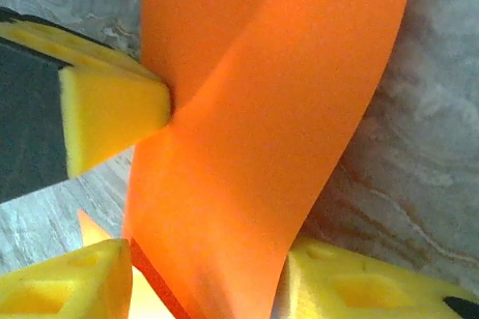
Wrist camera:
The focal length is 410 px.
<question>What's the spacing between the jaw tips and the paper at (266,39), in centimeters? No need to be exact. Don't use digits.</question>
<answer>six centimetres</answer>
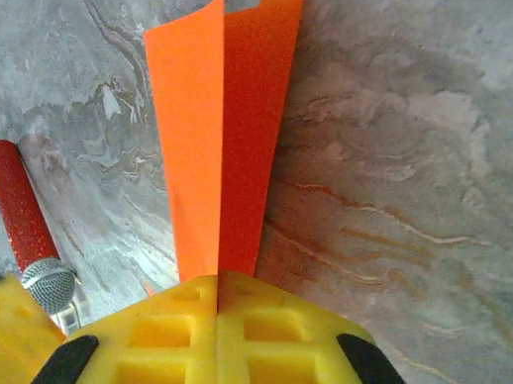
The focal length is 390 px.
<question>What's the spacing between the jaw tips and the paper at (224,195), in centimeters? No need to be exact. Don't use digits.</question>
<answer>three centimetres</answer>
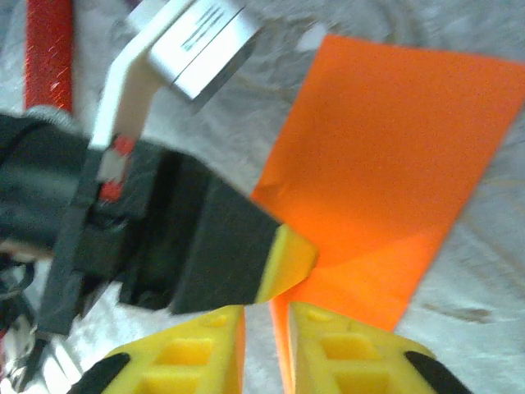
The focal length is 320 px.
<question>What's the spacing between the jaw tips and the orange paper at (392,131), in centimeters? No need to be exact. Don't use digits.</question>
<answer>ten centimetres</answer>
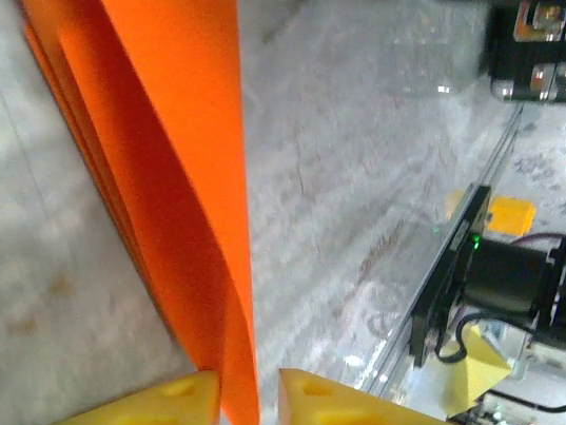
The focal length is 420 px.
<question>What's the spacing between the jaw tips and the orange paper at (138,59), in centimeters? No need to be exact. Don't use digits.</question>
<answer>seven centimetres</answer>
